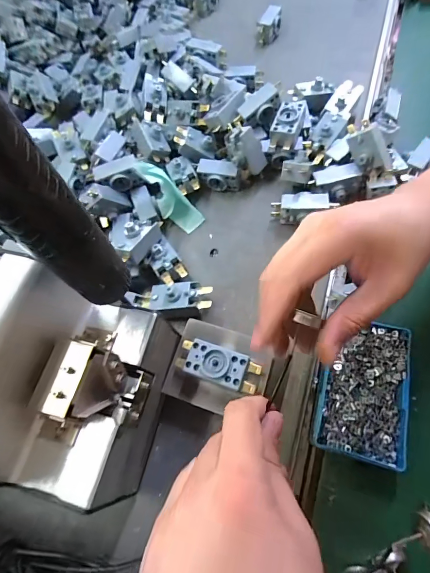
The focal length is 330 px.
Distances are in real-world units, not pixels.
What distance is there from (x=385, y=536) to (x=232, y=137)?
1.216 ft

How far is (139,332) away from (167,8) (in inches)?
20.93

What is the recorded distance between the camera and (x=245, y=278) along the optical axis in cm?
33.7

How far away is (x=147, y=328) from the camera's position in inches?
9.67

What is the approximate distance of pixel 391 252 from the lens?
0.188 metres

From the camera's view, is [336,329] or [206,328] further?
[206,328]

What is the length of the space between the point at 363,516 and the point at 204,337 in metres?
0.186

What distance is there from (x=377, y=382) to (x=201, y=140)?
11.98 inches

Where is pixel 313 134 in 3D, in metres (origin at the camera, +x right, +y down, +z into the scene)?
(0.109, -0.169, 0.358)

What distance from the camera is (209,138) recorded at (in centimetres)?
36.9

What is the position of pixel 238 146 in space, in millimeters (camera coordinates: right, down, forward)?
(25, -147, 340)

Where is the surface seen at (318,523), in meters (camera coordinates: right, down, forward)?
(0.081, 0.186, 0.274)

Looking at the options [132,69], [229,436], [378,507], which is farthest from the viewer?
[132,69]

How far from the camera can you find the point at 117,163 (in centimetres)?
35.0

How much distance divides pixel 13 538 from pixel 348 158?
42.4 centimetres

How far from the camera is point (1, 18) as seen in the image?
0.471m

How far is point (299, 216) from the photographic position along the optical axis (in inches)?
13.08

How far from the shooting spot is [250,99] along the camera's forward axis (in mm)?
360

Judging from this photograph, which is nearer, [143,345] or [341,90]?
[143,345]

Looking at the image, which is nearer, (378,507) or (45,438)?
(45,438)

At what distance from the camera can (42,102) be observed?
439 millimetres

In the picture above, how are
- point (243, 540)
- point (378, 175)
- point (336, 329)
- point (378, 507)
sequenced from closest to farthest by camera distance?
point (243, 540) < point (336, 329) < point (378, 507) < point (378, 175)

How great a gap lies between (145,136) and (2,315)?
10.24 inches
